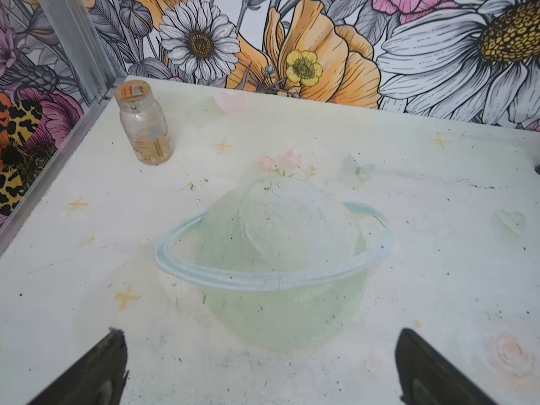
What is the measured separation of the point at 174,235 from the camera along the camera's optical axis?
0.31m

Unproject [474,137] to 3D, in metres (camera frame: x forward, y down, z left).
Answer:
(0.424, -0.094, -0.313)

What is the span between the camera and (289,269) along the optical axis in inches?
11.86

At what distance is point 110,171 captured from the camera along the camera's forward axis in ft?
1.18

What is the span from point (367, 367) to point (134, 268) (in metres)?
0.25

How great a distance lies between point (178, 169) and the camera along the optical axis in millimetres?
366

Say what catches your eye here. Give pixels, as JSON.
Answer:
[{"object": "small clear bottle", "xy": [145, 125]}]

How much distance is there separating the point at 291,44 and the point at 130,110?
245 millimetres

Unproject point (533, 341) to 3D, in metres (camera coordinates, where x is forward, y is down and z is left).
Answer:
(0.278, 0.127, -0.258)

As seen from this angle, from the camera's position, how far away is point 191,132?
0.40 meters

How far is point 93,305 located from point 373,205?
0.33 m

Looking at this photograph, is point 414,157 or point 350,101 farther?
point 350,101

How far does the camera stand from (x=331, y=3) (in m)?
0.35

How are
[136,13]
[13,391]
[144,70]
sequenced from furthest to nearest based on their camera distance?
[144,70] > [136,13] > [13,391]

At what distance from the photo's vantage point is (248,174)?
1.202 feet

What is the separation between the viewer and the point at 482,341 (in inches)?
10.84

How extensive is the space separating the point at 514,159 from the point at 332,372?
1.286 feet

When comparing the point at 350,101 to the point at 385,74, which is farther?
the point at 350,101
